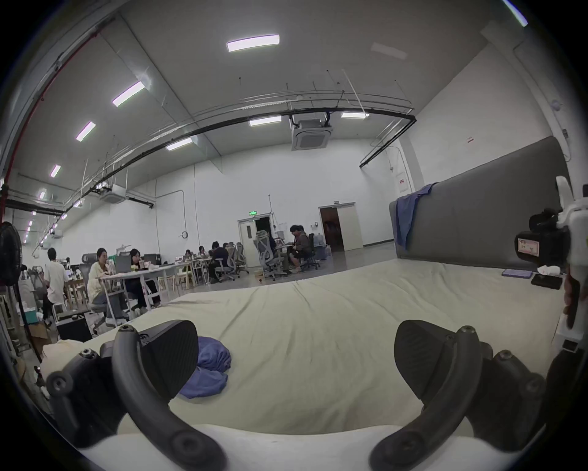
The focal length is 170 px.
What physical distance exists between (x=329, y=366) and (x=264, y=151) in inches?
325.65

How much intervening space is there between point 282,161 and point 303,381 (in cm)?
796.5

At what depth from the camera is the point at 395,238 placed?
4.307ft

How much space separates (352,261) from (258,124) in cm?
568.7

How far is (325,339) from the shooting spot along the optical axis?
18.34 inches

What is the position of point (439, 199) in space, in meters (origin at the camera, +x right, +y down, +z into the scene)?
(0.878, -0.220, 0.806)

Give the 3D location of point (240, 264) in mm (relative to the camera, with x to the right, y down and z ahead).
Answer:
(-1789, 930, 5559)

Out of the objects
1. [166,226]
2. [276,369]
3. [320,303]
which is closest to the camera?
[276,369]

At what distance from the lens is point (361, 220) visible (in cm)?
740.0

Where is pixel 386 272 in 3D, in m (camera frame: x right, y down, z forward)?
(0.615, 0.242, 1.053)

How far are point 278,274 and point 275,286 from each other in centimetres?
309.4

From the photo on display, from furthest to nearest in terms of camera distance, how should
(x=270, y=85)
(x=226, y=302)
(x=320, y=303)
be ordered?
(x=270, y=85)
(x=226, y=302)
(x=320, y=303)

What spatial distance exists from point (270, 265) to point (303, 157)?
555.7cm

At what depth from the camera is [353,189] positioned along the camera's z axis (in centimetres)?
743.8

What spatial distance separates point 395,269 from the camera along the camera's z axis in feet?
3.453

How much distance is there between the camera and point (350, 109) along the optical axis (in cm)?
337.2

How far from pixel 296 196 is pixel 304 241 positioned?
3387mm

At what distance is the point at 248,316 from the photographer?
2.418ft

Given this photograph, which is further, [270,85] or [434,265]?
[270,85]

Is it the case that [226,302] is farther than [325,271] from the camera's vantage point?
No

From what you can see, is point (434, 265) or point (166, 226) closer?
point (434, 265)

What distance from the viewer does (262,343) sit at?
48.9 centimetres

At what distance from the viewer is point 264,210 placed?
7.223 metres
